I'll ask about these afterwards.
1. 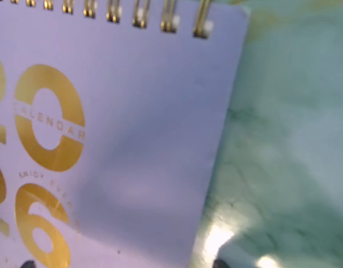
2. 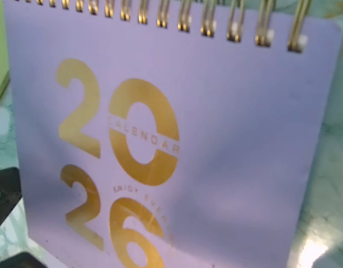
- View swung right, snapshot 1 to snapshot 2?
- No
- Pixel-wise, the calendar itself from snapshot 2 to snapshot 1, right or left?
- Left
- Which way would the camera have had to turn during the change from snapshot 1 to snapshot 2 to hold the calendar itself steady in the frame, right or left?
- Right
